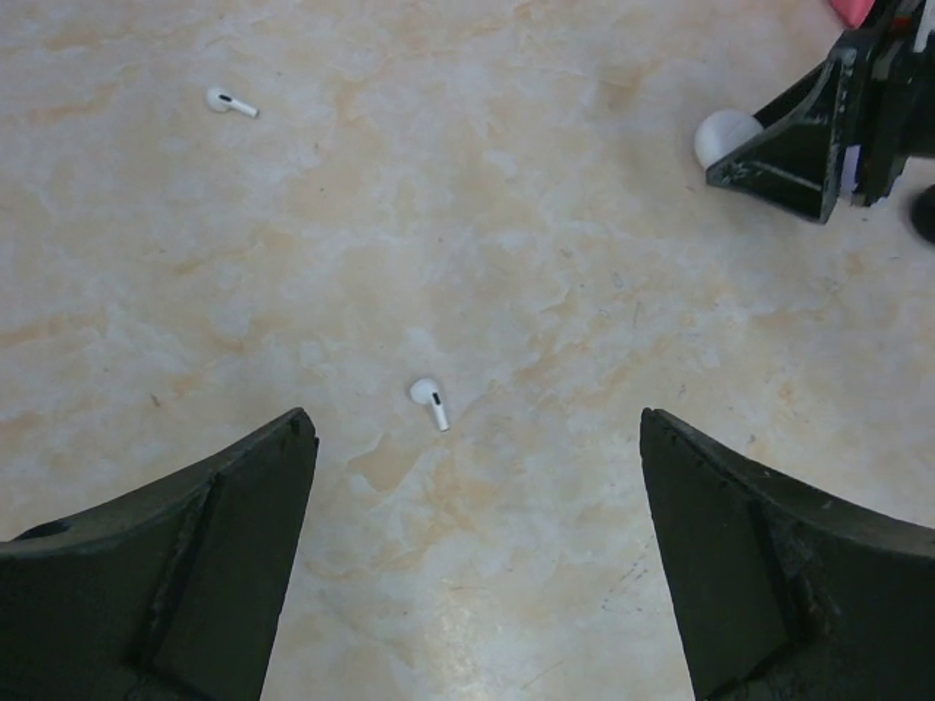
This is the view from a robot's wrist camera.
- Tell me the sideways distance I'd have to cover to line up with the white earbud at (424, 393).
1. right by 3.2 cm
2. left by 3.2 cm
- 2. left by 3.2 cm
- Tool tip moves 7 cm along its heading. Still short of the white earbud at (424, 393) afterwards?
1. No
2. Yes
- 2. Yes
